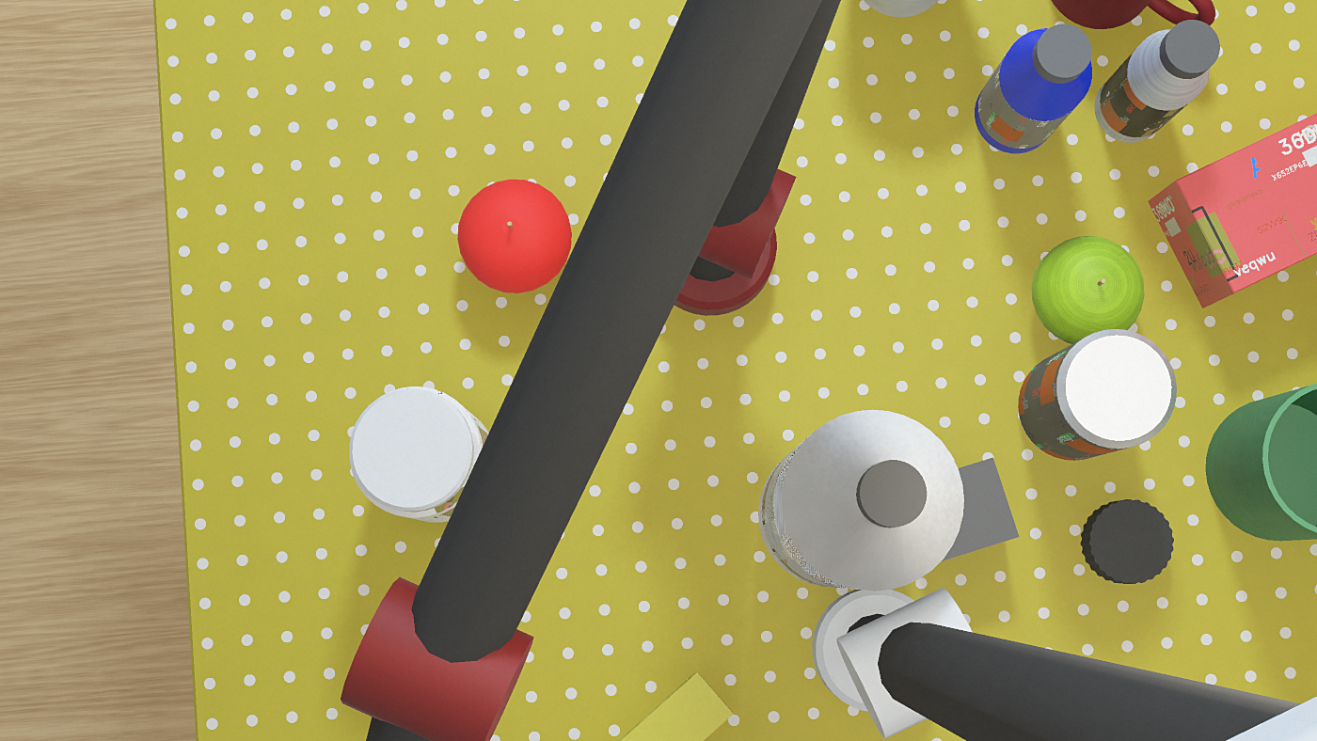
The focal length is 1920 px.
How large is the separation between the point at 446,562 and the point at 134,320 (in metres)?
1.092

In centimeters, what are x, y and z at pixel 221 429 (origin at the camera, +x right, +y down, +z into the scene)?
(-26.6, 3.6, 116.8)

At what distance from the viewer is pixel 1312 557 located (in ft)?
3.807

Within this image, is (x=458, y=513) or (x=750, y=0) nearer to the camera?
(x=750, y=0)

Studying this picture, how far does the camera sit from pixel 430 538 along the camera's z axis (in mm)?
1161

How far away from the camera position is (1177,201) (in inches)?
44.57

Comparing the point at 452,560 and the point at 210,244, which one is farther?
the point at 210,244

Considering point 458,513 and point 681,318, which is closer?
point 458,513

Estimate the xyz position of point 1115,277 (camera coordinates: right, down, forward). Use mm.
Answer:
(267, -54, 1118)

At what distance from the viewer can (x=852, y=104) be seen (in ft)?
3.902

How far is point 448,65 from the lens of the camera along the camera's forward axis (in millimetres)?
1192

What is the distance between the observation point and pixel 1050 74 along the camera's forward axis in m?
1.045

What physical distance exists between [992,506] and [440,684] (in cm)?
41.8

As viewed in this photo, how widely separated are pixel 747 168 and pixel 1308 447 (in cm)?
44.5

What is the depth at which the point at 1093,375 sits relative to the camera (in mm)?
1049

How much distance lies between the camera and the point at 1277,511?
1063 mm

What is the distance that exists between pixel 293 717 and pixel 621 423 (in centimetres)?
26.4
